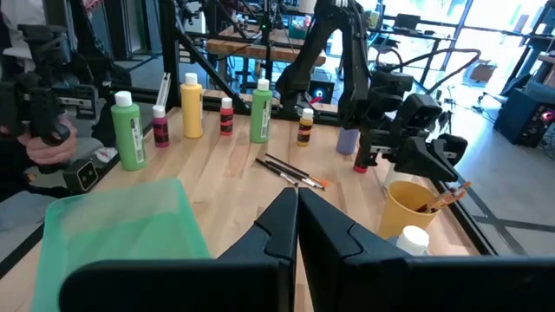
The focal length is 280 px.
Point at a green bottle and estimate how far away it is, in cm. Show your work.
Pixel: (126, 113)
Edges: (122, 91), (133, 170)
Size in the image = √((133 − 122)² + (170 − 91)²) = 80 px
Real size ≈ 16.4 cm
Depth = focal length × real size ÷ size in the image = 280 × 16.4 ÷ 80 = 57.4 cm
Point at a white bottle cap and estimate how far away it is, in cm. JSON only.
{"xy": [413, 242], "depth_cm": 28.3}
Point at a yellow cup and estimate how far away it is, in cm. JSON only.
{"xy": [411, 195], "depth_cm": 47.5}
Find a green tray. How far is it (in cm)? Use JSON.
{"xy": [132, 224], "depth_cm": 46.9}
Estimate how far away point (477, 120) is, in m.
3.421
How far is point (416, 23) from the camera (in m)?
3.506
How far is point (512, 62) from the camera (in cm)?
374.2
